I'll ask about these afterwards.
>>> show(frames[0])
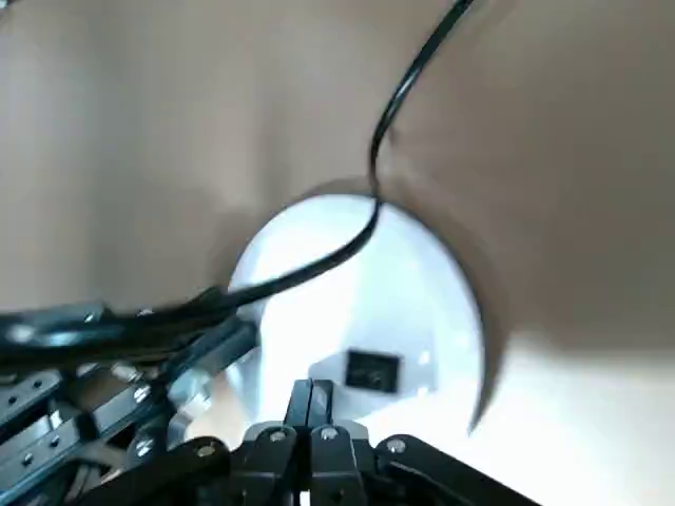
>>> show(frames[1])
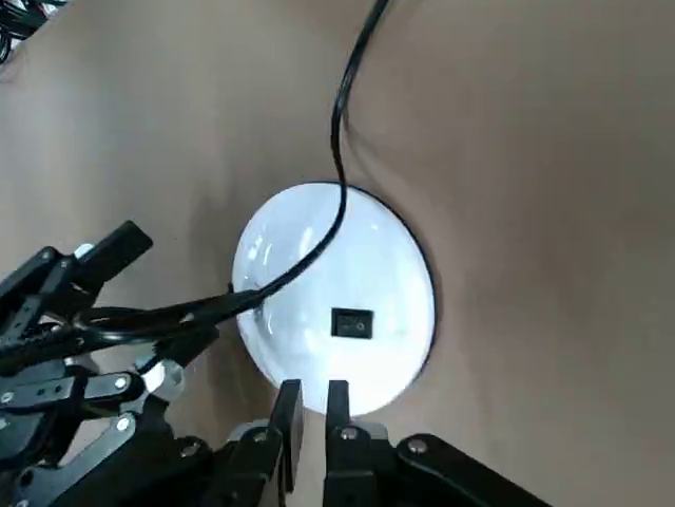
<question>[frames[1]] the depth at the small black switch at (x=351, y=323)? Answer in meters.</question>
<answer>The distance between the camera and the small black switch at (x=351, y=323) comes out to 0.22 meters.</answer>
